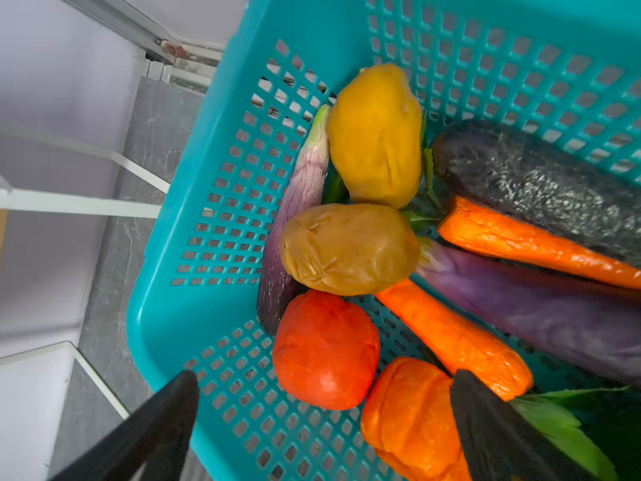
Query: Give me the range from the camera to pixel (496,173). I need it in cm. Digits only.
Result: 13.3
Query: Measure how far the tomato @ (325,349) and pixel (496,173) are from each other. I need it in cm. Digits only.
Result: 12.7
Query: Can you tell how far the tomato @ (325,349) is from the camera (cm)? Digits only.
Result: 15.9
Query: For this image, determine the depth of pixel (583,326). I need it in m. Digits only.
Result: 0.132
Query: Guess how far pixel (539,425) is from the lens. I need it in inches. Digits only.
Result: 6.1
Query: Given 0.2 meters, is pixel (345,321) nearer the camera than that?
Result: Yes.
